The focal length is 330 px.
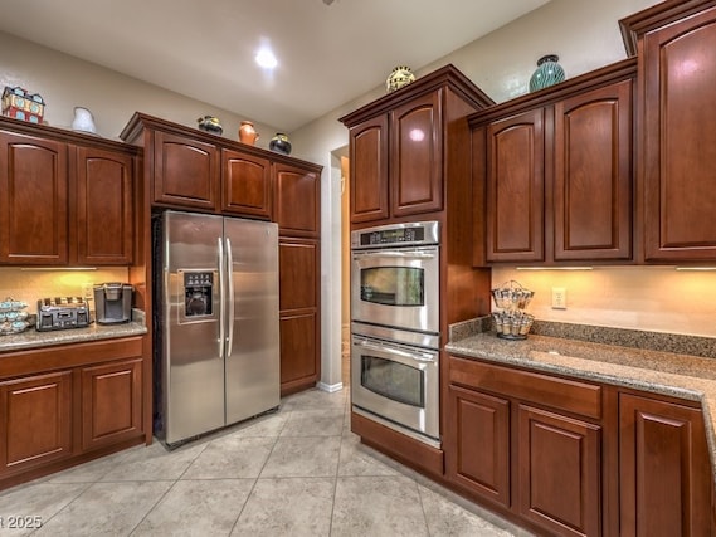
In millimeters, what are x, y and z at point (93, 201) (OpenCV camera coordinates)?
(-1957, -497, 2547)

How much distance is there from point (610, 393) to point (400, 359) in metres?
1.11

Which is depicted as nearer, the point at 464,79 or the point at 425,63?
the point at 464,79

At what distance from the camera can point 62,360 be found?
225cm

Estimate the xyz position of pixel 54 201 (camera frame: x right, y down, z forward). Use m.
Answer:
(-2.11, -0.47, 2.40)

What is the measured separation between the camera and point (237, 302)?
284 cm

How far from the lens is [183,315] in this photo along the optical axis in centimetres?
256

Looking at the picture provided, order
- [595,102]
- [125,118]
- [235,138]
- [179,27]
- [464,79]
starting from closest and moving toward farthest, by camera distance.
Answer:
[595,102] < [464,79] < [179,27] < [125,118] < [235,138]

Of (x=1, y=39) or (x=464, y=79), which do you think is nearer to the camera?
(x=464, y=79)

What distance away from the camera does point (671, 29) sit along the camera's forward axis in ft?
4.53

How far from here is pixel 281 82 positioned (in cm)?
304

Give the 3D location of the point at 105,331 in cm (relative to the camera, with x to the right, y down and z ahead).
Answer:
(-179, 45, 243)

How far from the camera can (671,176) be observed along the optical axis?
138 cm

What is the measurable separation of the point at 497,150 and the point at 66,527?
317cm

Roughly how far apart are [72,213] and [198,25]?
161 cm

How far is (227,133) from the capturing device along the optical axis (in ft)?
12.0

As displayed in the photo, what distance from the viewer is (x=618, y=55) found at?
6.04 feet

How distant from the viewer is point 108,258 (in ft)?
8.57

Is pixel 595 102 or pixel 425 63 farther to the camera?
pixel 425 63

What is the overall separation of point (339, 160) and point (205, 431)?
2907mm

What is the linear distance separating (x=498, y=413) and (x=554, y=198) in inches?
47.4

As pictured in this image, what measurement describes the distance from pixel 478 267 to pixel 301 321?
6.69 feet

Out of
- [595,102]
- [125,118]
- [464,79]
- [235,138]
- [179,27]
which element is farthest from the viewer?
[235,138]
